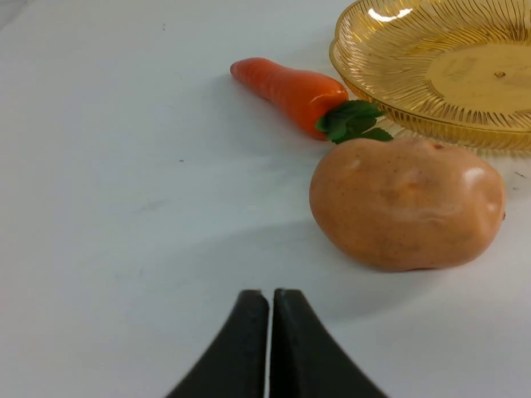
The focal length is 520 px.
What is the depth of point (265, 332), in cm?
9.6
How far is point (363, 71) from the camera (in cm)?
40.2
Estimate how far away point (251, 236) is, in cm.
31.2
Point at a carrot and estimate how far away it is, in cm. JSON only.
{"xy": [308, 95], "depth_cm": 35.0}
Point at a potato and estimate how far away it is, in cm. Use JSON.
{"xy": [407, 195], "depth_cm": 24.6}
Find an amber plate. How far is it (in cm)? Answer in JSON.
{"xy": [486, 63], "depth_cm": 41.0}
